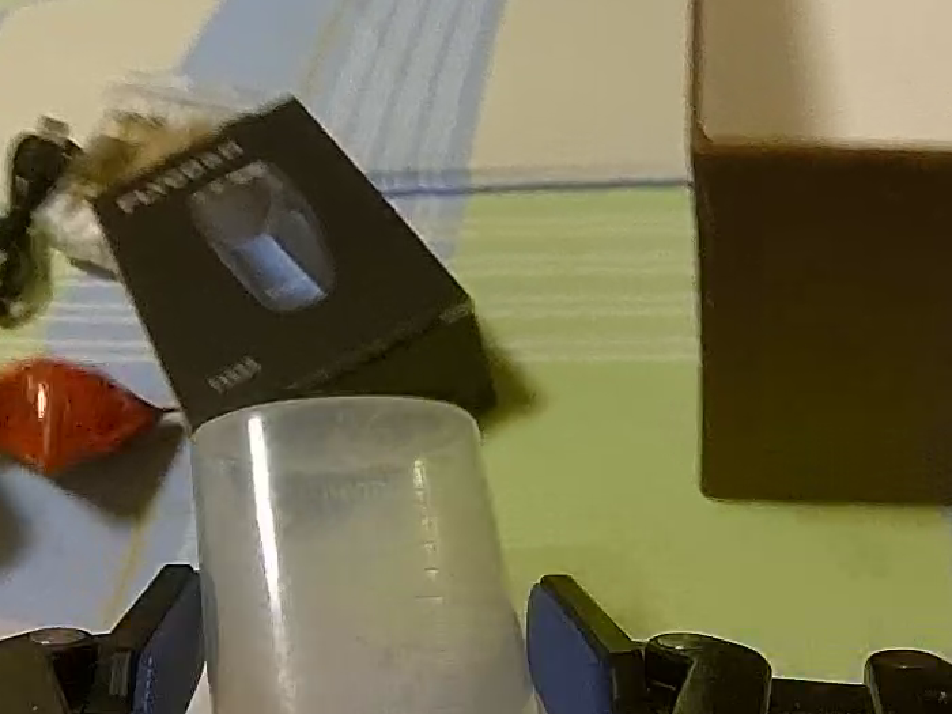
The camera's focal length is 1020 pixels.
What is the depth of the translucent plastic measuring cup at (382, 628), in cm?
13.0
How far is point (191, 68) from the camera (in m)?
0.445
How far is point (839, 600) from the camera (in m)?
0.224
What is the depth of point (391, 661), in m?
0.121
